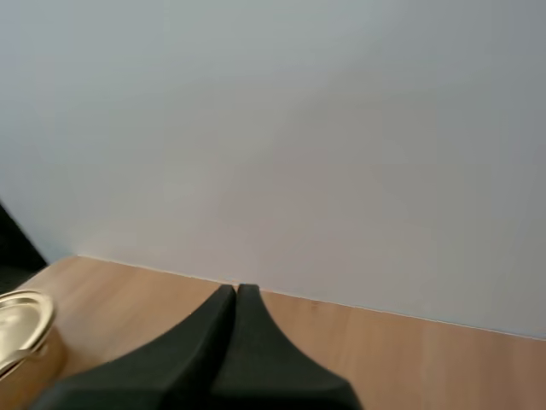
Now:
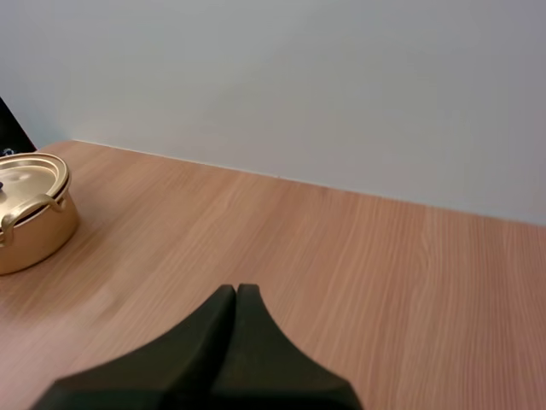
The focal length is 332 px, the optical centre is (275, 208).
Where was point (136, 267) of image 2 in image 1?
out of view
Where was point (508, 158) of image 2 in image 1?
[501, 269]
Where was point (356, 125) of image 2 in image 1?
[334, 241]
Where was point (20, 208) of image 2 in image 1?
out of view
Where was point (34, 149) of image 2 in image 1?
[43, 263]
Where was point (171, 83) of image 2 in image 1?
[155, 207]
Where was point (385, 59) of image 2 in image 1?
[349, 182]
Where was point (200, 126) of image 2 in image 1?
[187, 244]
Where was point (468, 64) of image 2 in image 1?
[433, 184]
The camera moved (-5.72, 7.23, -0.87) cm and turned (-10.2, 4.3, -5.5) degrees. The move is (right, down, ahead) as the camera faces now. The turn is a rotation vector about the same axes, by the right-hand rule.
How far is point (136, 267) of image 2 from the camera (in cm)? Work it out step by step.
Same point in image 1: out of view, so can't triangulate
Depth by eye ≈ 37.7 cm
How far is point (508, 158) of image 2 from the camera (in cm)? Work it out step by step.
Same point in image 1: (501, 269)
Lens distortion: small
With the camera's turn undone = (501, 269) rotated by (10.2, -4.3, 5.5) degrees = (458, 227)
Disparity in y = 227 - 158 = 69 px
Pixels from centre = 227 - 208 = 19 px
Depth = (focal length × move down - pixels from centre × move ahead) / disparity = (332 × 7.23 - 19 × (-0.87)) / 69 = (2400.36 - (-16.53)) / 69 = 2416.89 / 69 = 35.0 cm
